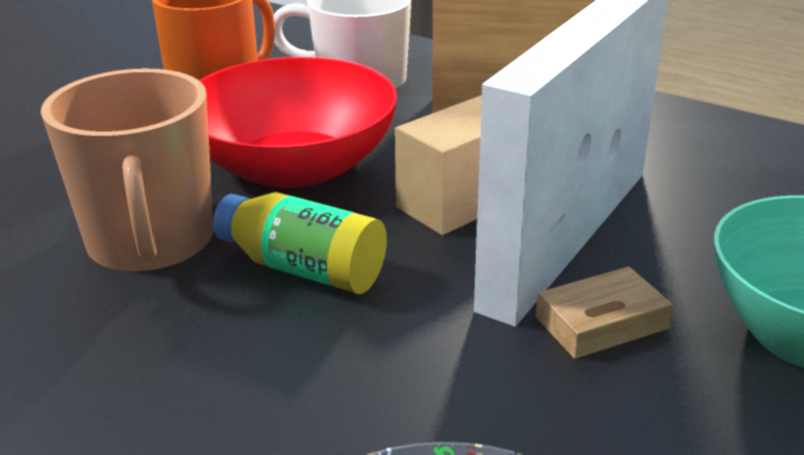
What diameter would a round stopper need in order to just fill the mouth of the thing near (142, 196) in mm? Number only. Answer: 88
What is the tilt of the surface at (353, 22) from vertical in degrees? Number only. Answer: 3
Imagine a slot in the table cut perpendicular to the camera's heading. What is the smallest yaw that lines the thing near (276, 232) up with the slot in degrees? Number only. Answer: 27
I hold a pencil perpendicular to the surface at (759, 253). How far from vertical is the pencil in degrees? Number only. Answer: 59
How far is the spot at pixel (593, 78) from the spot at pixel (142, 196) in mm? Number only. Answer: 264
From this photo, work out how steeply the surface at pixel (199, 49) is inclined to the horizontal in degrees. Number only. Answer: 89
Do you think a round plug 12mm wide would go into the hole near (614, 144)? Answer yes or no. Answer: yes
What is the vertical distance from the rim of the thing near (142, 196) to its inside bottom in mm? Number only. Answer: 94
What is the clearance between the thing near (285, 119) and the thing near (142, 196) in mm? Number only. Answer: 9
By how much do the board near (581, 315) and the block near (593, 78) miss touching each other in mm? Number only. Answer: 6
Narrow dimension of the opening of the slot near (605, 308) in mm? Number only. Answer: 8
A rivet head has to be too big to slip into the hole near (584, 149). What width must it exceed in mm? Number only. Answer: 21
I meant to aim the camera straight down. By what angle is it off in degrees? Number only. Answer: 58
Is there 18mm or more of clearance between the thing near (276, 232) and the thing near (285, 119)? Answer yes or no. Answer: yes
